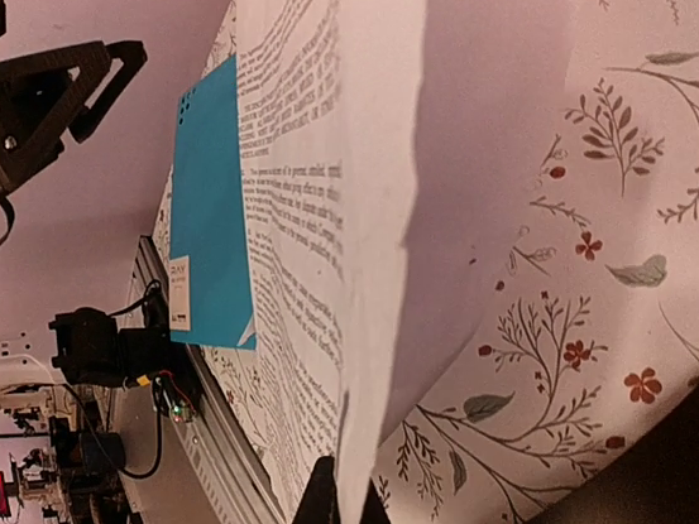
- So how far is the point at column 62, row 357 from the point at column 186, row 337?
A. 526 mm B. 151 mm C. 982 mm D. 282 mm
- B
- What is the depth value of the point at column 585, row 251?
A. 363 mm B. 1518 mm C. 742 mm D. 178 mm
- D
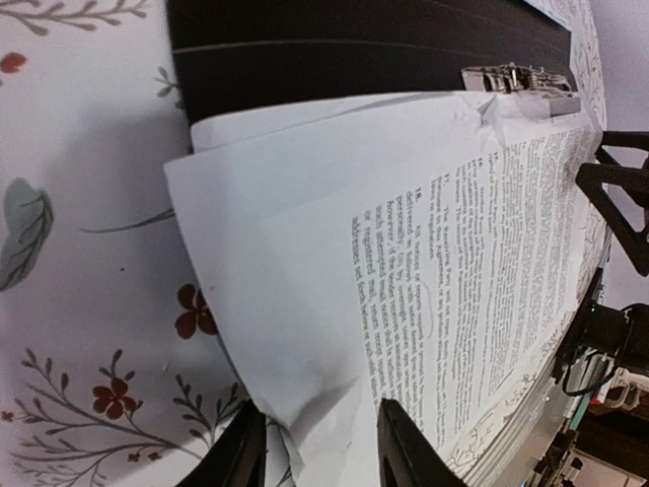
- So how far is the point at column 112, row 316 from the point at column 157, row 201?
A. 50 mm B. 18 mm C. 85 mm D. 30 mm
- D
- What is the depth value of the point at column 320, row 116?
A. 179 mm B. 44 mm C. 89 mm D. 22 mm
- C
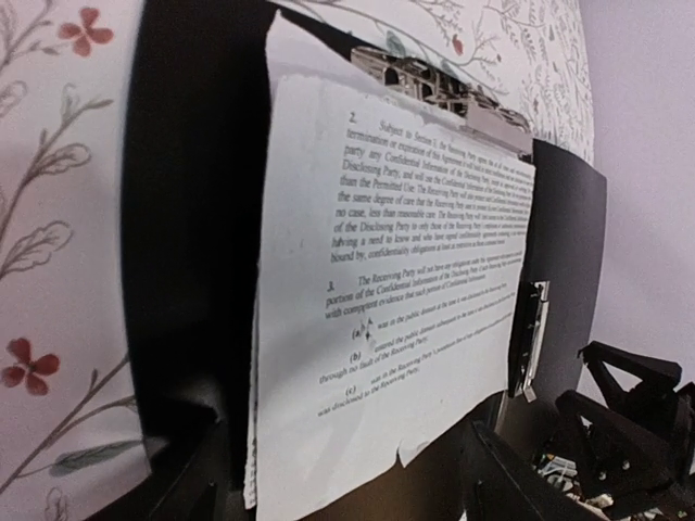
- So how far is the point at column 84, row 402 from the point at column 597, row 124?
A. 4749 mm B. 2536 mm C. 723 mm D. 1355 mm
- C
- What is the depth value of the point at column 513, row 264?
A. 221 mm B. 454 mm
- A
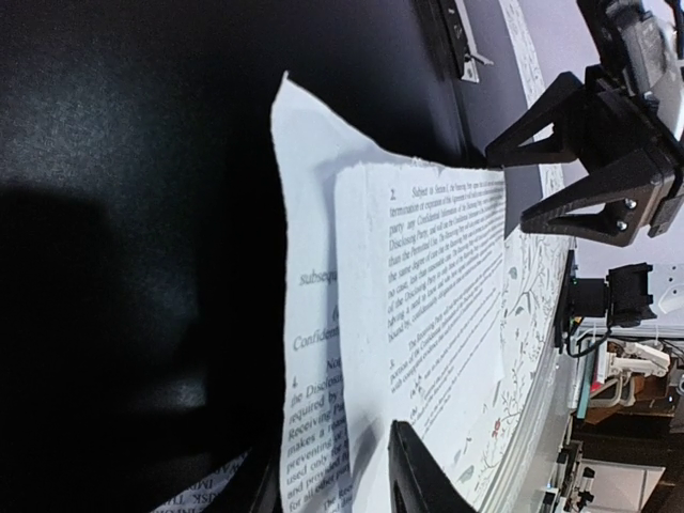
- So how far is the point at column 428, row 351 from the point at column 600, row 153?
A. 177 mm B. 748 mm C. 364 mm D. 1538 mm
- A
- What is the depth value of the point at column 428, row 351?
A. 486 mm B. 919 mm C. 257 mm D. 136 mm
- D
